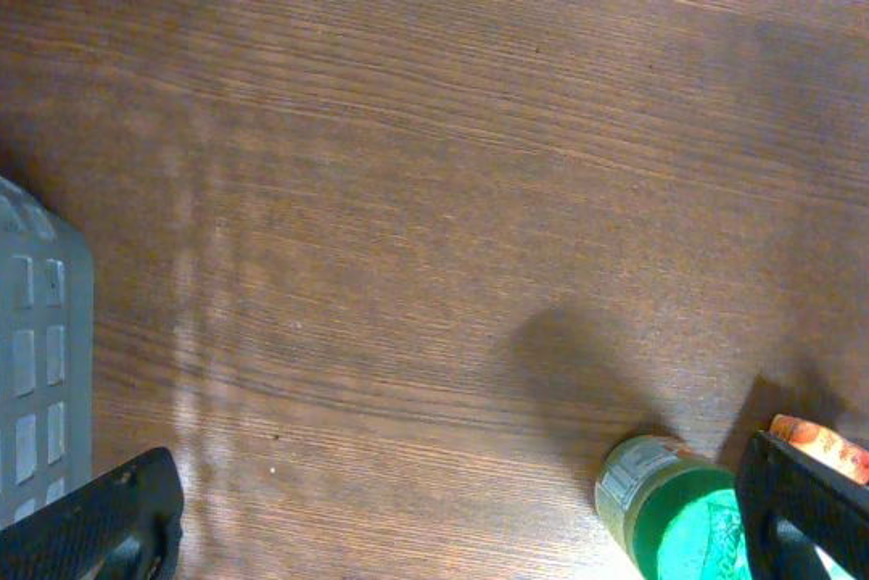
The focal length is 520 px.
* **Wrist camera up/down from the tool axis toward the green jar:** down
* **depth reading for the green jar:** 235 millimetres
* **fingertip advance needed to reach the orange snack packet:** 149 millimetres
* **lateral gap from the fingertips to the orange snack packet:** right by 200 millimetres
